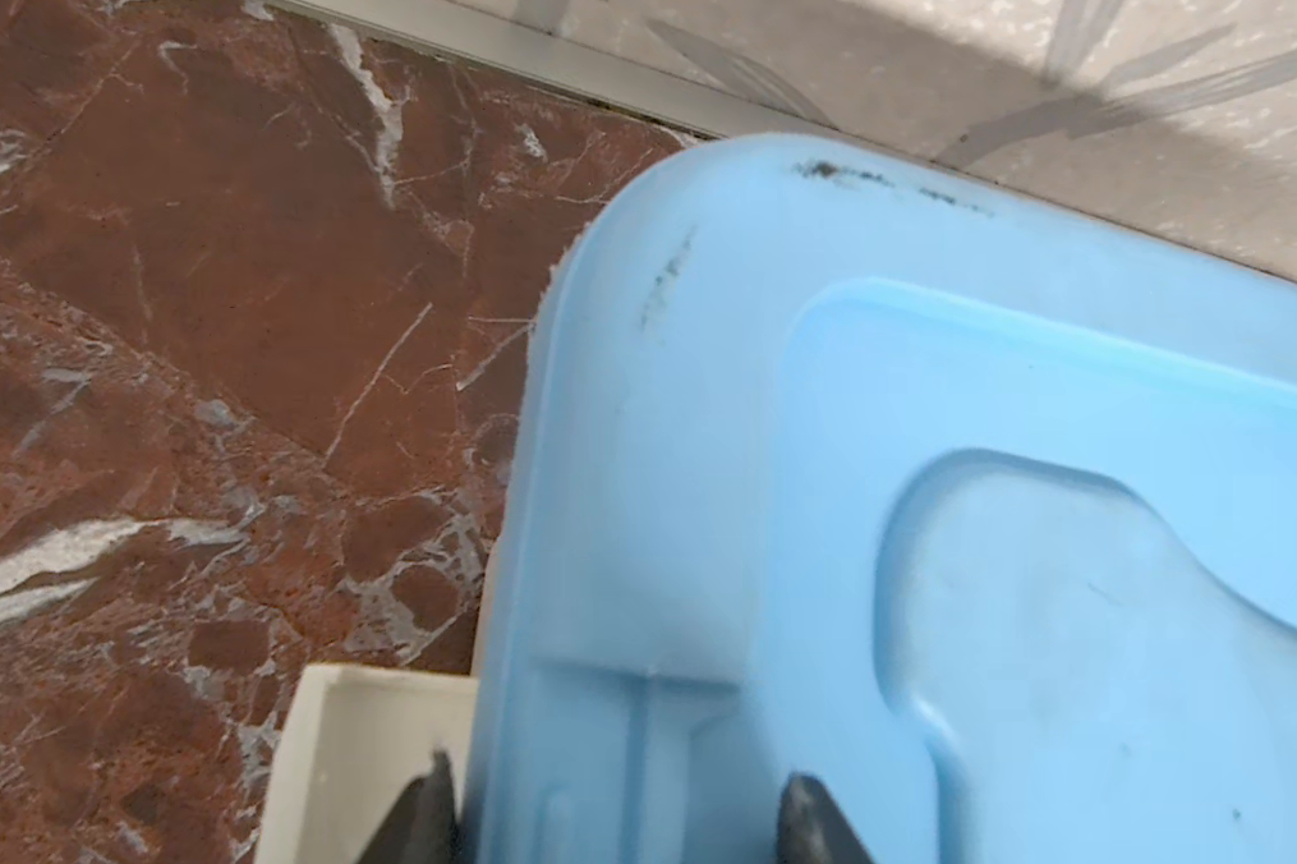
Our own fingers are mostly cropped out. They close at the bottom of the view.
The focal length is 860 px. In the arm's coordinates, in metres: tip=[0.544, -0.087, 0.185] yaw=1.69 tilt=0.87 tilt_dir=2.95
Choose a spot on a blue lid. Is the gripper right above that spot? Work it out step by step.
Blue lid: pixel (1288, 653)
Spot straight below the gripper: (608, 837)
Error right in the picture ≈ 0.111 m
Error up in the picture ≈ 0.017 m
Picture right, in the arm's axes = (cos(yaw), sin(yaw)) = (cos(1.69), sin(1.69)) = (-0.119, 0.993)
Picture up, in the arm's axes = (-sin(yaw), cos(yaw)) = (-0.993, -0.119)
Move = error right × picture right + error up × picture up = 0.111 × (-0.119, 0.993) + 0.017 × (-0.993, -0.119) = (-0.030, 0.108) m
New position = tip + move = (0.544, -0.087) + (-0.030, 0.108) = (0.514, 0.021) m
Length of the move = √((-0.030)² + 0.108²) = 0.112 m
Lined up (within 0.02 m)? 0.112 ≥ 0.02, so no
